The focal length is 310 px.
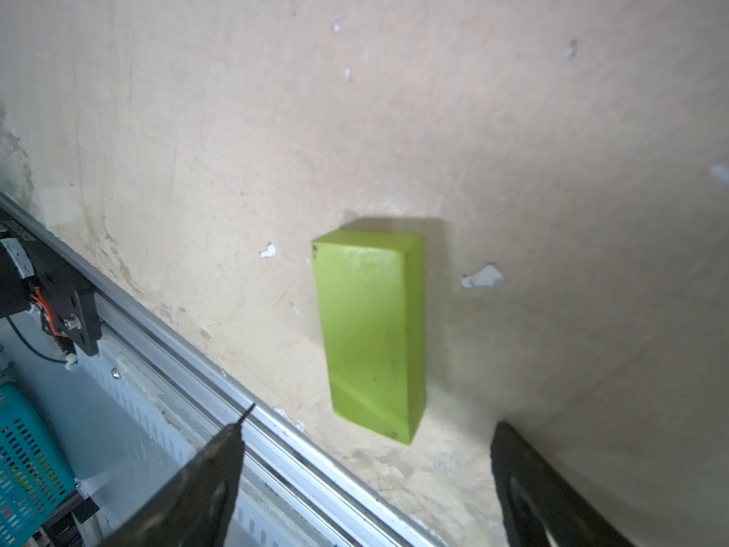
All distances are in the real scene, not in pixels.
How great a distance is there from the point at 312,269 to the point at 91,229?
7.01 inches

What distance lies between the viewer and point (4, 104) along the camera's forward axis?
20.4 centimetres

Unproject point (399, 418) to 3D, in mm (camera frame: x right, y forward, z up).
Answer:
(11, 94, -41)

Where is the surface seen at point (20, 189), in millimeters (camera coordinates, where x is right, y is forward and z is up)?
(-266, 241, 61)

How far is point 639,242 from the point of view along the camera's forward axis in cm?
6.4

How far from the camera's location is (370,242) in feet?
0.277

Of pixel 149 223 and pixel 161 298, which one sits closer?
pixel 149 223

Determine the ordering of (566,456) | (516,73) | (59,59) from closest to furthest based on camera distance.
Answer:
(516,73) < (566,456) < (59,59)

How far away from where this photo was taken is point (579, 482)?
88 mm

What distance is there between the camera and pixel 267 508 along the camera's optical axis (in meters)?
0.196

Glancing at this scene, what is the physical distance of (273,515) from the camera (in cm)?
19.5

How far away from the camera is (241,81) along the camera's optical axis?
10.1 cm

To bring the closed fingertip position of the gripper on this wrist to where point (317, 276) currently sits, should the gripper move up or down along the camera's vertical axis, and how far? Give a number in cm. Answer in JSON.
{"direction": "up", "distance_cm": 4.9}

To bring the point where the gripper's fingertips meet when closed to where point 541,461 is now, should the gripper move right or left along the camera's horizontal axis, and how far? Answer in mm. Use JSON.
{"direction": "right", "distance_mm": 44}

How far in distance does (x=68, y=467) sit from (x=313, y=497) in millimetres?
603

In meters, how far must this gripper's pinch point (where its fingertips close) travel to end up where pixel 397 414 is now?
0.013

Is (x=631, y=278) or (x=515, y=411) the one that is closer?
(x=631, y=278)

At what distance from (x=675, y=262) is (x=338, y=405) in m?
0.096

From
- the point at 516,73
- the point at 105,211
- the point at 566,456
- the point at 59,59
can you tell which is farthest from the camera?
the point at 105,211

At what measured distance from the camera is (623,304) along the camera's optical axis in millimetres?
69

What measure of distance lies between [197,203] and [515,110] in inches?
4.94

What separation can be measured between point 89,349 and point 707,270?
352 millimetres

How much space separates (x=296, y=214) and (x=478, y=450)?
0.096m

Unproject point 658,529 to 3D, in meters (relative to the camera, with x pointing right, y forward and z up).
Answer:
(0.078, 0.081, -0.063)

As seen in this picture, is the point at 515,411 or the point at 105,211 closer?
the point at 515,411

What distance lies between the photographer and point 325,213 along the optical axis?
102 millimetres

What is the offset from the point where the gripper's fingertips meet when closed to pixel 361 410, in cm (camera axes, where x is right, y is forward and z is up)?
(-0.1, 0.7, 0.7)
